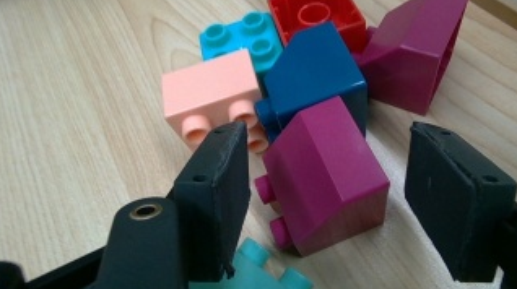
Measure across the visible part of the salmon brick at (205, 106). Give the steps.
True size ≈ 3.0 cm
Opposite edges: (164, 112), (259, 99)
Size in pixels = √((259 − 164)² + (112 − 99)²) = 96 px
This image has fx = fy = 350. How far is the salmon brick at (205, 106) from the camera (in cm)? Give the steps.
Depth = focal length × true size / size in pixels = 350 × 3.0 / 96 = 10.9 cm
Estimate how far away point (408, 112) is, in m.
0.134
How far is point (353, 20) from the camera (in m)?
0.137
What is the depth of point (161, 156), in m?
0.141
